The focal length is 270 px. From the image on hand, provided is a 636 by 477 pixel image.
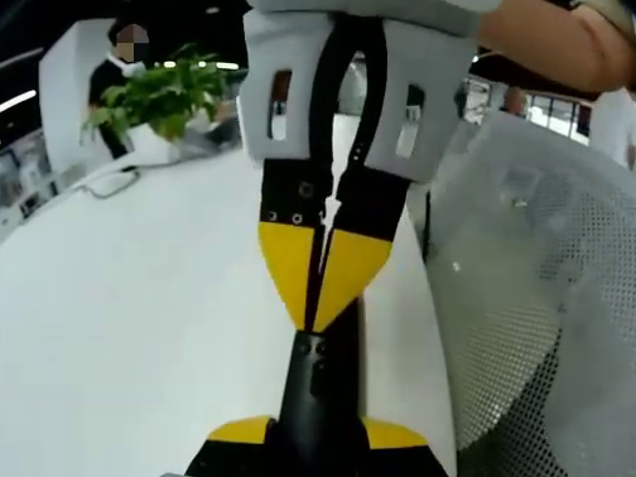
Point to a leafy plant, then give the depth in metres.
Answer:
(160, 92), 0.476 metres

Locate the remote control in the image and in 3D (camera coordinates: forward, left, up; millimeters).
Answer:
(318, 427), at (99, 0, -85)

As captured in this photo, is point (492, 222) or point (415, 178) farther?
point (492, 222)

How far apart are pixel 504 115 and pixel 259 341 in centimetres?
29.2

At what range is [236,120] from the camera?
0.69 metres

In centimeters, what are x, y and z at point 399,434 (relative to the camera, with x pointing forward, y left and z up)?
(7.2, -2.9, -6.8)

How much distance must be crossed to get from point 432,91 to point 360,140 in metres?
0.03

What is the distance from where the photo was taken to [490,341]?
0.14 metres

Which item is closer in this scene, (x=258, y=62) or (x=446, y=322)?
(x=258, y=62)

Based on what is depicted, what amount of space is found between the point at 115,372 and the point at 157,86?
62.9 centimetres

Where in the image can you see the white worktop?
(91, 364)

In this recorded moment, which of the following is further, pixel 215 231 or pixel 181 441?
pixel 215 231

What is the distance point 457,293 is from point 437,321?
3.7 cm

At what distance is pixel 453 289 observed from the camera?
195 millimetres

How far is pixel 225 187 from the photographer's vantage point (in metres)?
0.41

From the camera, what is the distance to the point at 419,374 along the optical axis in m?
0.13

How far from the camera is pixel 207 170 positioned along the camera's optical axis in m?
0.50

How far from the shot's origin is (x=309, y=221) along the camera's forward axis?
93mm

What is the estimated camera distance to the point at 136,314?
17.5cm

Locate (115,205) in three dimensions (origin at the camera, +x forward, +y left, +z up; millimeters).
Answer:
(408, 388, 84)
